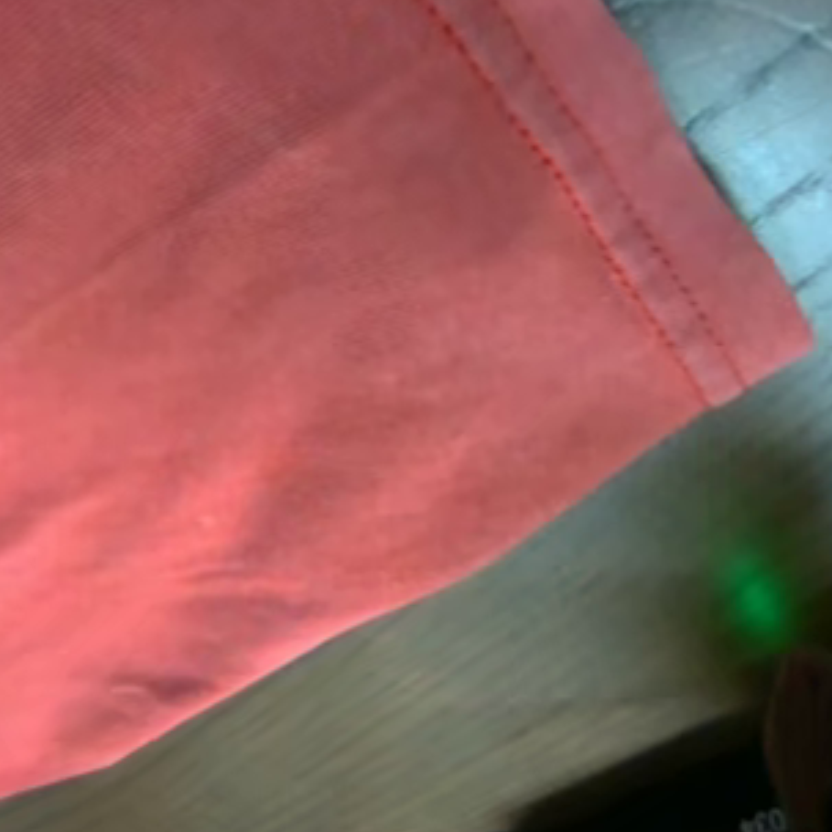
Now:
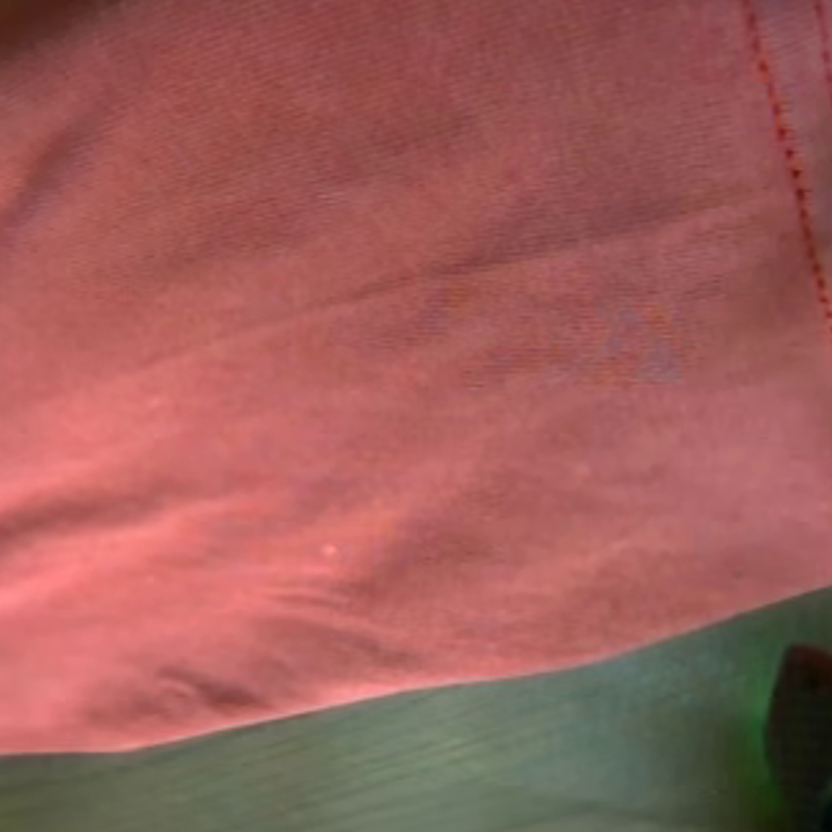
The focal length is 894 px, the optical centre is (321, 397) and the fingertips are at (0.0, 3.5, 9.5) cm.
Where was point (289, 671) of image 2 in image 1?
[220, 648]
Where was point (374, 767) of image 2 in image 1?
[351, 720]
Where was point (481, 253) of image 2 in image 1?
[195, 190]
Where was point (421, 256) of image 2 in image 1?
[142, 209]
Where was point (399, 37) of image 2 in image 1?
out of view
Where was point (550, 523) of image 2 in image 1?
[386, 439]
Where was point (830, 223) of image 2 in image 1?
[504, 70]
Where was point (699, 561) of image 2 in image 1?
[542, 439]
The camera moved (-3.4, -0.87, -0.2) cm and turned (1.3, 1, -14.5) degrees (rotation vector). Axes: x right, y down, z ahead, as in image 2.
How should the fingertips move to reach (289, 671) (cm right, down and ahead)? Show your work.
In image 1: (220, 648)
Lens distortion: small
Without the rotation = (220, 648) rotated by (-1.3, -1, 14.5) degrees = (141, 635)
Parallax in x = 141 - 289 = -148 px
Pixels from centre = 141 - 321 = -180 px
Depth = (focal length · move right - pixels from centre · move ahead) / parallax = (894 · (-3.4) - (-180) · (-0.2)) / (-148) = (-3039.6 - 36) / (-148) = -3075.6 / (-148) = 20.8 cm
Right of the camera = (x - centre x) · depth / focal length = (289 - 321) · 20.8 / 894 = -0.7 cm
Down from the camera = (y - centre y) · depth / focal length = (671 - 397) · 20.8 / 894 = 6.4 cm
Offset = (right, down, depth) - fingertips = (-0.7, 6.4, 20.8) - (0.0, 3.5, 9.5) = (-0.7, 2.9, 11.3) cm
If I closed now, would that point be between the fingertips? no
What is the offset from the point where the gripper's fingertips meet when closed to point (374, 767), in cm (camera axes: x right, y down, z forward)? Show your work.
In image 1: (351, 720)
Lens distortion: small
Without the rotation = (351, 720) rotated by (-1.3, -1, 14.5) degrees = (251, 738)
Parallax in x = 251 - 374 = -123 px
Pixels from centre = 251 - 321 = -70 px
Depth = (focal length · move right - pixels from centre · move ahead) / parallax = (894 · (-3.4) - (-70) · (-0.2)) / (-123) = (-3039.6 - 14) / (-123) = -3053.6 / (-123) = 24.8 cm
Right of the camera = (x - centre x) · depth / focal length = (374 - 321) · 24.8 / 894 = 1.5 cm
Down from the camera = (y - centre y) · depth / focal length = (767 - 397) · 24.8 / 894 = 10.3 cm
Offset = (right, down, depth) - fingertips = (1.5, 10.3, 24.8) - (0.0, 3.5, 9.5) = (1.5, 6.8, 15.3) cm
If I closed now, would that point be between the fingertips? no
